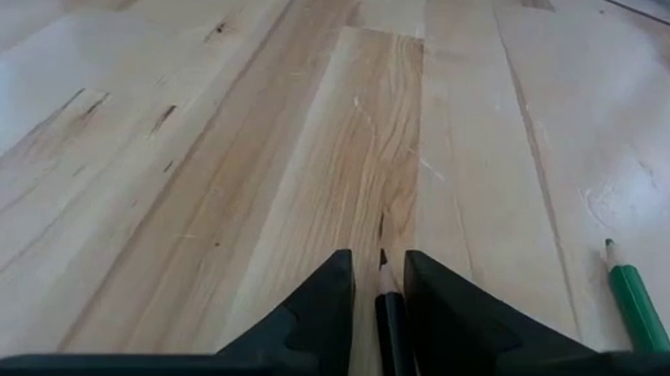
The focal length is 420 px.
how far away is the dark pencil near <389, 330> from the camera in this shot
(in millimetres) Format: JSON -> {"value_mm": 101}
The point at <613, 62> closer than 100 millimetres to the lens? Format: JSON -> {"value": false}
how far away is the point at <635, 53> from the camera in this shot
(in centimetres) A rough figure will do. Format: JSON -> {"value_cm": 25}
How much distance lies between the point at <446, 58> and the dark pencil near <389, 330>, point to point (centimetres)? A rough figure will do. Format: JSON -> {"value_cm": 15}
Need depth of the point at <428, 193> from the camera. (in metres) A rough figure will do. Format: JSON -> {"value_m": 0.14}
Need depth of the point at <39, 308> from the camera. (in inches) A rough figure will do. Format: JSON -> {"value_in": 4}
